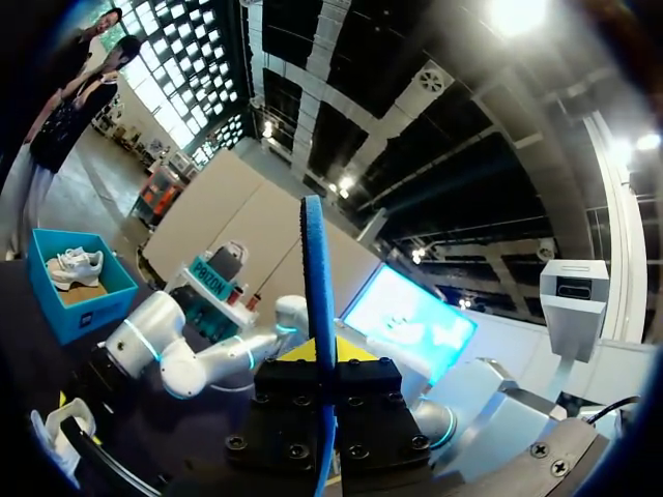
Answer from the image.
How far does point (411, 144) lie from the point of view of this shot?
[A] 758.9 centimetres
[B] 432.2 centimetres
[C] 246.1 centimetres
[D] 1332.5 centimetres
[B] 432.2 centimetres
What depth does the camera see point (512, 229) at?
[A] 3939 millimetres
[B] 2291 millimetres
[A] 3939 millimetres
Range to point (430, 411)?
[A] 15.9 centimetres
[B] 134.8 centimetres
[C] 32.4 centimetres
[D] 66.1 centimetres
[C] 32.4 centimetres
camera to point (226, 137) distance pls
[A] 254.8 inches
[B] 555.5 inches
[A] 254.8 inches
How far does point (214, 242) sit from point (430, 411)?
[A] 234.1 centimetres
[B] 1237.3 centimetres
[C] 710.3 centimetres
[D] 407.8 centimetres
[A] 234.1 centimetres
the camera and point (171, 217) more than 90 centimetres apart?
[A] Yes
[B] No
[A] Yes
